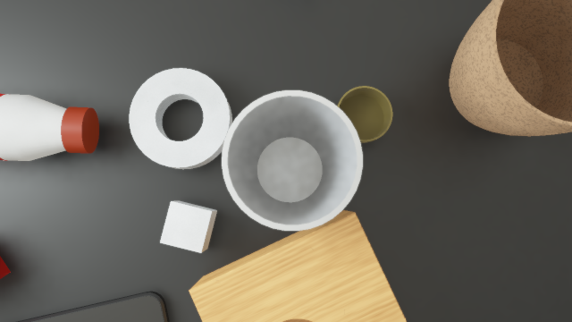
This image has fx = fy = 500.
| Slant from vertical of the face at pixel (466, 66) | 4 deg |
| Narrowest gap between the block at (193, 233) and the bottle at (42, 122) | 6.3 centimeters |
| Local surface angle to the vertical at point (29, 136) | 61 deg |
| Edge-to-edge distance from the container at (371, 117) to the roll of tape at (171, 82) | 7.0 centimeters |
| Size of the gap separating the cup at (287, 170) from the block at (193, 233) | 2.8 centimeters |
